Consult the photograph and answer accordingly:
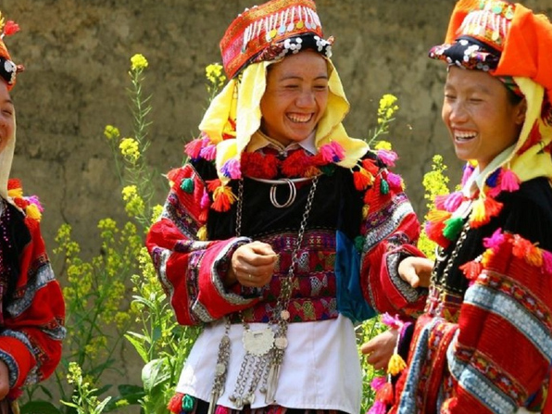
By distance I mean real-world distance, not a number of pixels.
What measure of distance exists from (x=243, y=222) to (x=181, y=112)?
4.74 m

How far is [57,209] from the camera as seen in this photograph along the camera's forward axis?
491 inches

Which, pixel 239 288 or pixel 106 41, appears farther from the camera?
pixel 106 41

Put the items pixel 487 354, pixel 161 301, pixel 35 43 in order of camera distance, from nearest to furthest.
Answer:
pixel 487 354 < pixel 161 301 < pixel 35 43

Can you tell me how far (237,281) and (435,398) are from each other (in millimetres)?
1242

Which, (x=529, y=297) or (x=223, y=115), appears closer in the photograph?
(x=529, y=297)

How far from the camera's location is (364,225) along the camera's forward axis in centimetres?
802

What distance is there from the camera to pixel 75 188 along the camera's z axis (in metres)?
12.5

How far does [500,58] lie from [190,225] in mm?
1845

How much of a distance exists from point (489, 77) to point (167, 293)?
1.79 metres

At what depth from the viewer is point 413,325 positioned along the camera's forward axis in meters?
7.17

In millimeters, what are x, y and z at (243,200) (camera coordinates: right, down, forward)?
(-103, -20, 8110)

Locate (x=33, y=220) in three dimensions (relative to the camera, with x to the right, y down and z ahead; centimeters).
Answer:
(-78, 4, 835)

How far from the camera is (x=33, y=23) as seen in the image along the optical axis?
1230 centimetres

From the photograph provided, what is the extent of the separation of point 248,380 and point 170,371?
1936 millimetres

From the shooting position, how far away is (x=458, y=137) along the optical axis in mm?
6994

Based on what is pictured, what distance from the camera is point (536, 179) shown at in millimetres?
6674

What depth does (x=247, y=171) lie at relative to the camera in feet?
26.6

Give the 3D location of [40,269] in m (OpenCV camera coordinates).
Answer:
(-0.76, 0.20, 8.33)

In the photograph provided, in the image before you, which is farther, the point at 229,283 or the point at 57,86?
the point at 57,86

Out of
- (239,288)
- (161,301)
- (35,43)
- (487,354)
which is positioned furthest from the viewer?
(35,43)

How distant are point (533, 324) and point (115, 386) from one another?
644 centimetres

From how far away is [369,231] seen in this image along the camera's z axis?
26.1 ft
